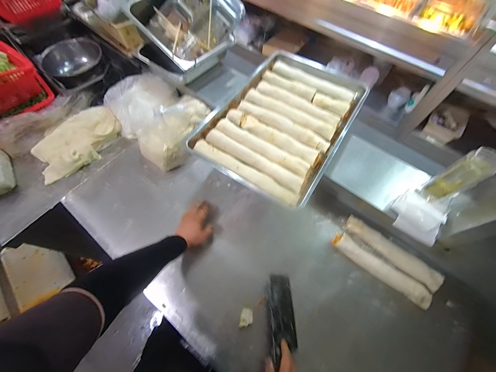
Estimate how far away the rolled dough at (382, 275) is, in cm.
63.2
